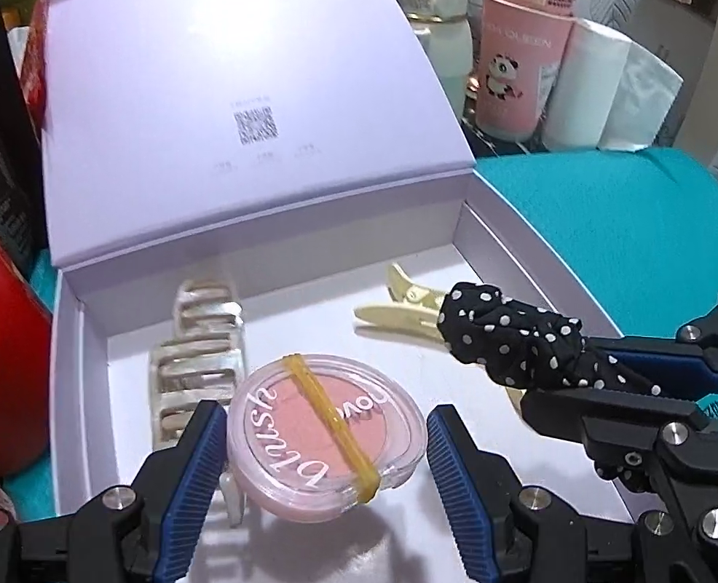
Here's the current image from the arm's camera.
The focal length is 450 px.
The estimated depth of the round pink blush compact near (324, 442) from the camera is 11 cm.
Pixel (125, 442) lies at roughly 18 cm from the camera.
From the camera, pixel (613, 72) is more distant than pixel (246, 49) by 10 cm.
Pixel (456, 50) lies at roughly 29 cm from the camera.
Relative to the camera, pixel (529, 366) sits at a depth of 12 cm.
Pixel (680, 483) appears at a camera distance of 8 cm.
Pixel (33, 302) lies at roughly 17 cm from the camera.
